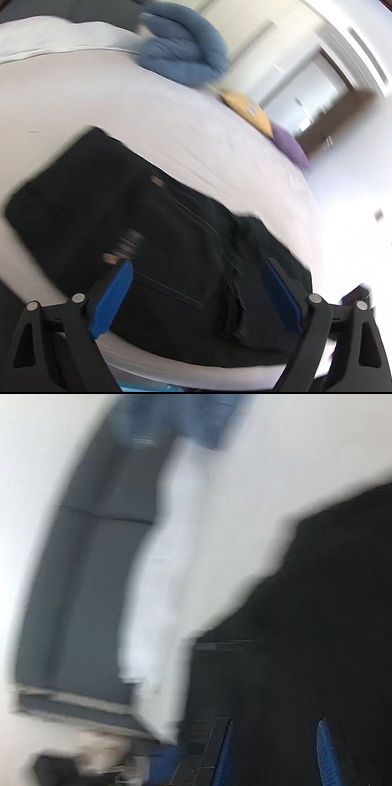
The depth at the spot at pixel (377, 633) is 0.2 m.
The distance between the lens and the spot at pixel (83, 688) is 1.7 m.
The Euclidean distance from the spot at pixel (79, 539) to the spot at pixel (377, 633) measures 1.9 m.
Seen from the camera, of the spot at pixel (98, 715) and the spot at pixel (22, 499) the further one is the spot at pixel (22, 499).
